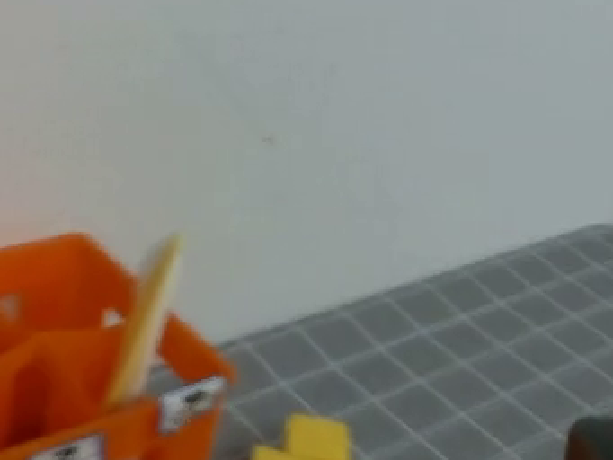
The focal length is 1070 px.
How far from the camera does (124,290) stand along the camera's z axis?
0.560 metres

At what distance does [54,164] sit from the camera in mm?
561

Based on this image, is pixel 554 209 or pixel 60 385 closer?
pixel 60 385

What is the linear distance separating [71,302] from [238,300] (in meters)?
0.154

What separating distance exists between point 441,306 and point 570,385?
0.360 feet

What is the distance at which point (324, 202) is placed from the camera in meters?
0.727

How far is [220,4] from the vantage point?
0.580m

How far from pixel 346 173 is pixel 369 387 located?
0.473 ft

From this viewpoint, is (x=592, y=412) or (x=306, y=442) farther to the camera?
(x=592, y=412)

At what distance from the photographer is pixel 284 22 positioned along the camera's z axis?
0.619 metres

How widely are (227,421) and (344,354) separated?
4.76 inches

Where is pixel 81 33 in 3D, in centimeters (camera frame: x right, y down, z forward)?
(-11.2, -9.9, 53.0)

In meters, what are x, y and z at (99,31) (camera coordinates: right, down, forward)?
(-0.104, -0.101, 0.537)

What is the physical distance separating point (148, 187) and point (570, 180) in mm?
441

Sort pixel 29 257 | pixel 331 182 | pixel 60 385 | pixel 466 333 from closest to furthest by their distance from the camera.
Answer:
pixel 60 385 < pixel 29 257 < pixel 331 182 < pixel 466 333

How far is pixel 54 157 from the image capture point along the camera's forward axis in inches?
21.97

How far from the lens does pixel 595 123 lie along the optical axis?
904mm

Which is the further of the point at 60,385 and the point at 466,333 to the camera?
the point at 466,333

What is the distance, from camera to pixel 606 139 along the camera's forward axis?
3.046 feet

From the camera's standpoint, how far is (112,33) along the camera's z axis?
543 millimetres

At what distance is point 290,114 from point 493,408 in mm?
248

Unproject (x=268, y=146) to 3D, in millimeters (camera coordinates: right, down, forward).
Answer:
(-23, -52, 662)

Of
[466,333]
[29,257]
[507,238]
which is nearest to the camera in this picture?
[29,257]
